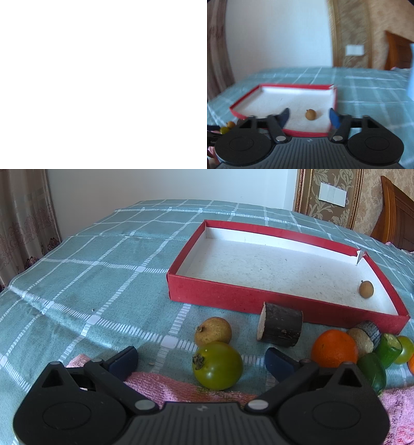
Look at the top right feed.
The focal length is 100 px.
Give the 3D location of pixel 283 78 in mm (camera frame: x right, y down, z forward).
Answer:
(-137, -43, 509)

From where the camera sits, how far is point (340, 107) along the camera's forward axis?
262 mm

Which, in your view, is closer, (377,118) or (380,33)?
(377,118)

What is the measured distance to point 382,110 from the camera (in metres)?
0.215

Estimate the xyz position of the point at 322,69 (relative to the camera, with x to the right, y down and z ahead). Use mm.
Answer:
(78, -102, 580)

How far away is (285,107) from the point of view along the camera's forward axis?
0.282 meters

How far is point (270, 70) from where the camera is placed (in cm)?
68.9

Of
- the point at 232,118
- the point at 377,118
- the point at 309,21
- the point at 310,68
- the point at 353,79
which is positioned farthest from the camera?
the point at 309,21

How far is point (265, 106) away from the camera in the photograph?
290 millimetres

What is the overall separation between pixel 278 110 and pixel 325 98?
0.148 m

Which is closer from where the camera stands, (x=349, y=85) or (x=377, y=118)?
(x=377, y=118)

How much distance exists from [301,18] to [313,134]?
919 millimetres

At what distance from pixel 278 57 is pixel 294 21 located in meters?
0.383

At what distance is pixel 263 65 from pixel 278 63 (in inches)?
7.41

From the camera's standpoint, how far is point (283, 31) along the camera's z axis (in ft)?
2.580

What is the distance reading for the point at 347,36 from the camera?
2.353 ft

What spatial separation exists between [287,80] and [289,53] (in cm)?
49.7

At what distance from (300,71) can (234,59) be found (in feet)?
3.059

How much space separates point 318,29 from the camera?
30.52 inches

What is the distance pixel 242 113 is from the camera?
261mm

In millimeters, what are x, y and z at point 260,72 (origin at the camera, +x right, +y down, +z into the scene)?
(-385, -110, 694)

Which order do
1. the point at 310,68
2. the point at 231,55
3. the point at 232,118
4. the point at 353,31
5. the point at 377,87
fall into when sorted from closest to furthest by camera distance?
the point at 232,118 < the point at 377,87 < the point at 310,68 < the point at 353,31 < the point at 231,55

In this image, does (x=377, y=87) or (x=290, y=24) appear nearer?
(x=377, y=87)
